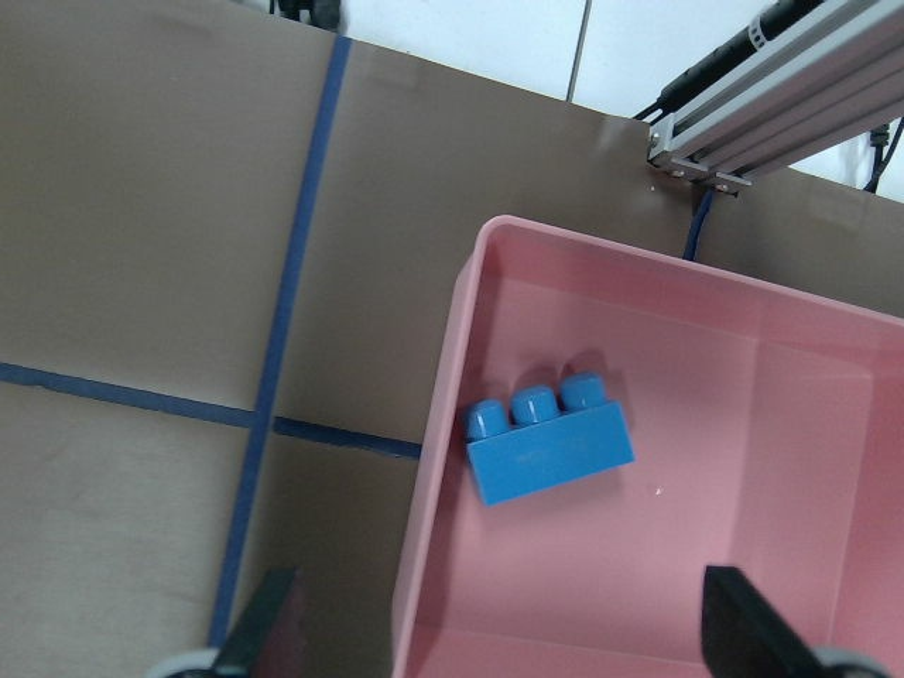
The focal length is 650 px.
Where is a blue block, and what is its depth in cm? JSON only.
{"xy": [551, 448], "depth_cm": 37.6}
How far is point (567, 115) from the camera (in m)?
0.423
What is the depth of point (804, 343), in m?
0.428
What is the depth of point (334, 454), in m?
0.392
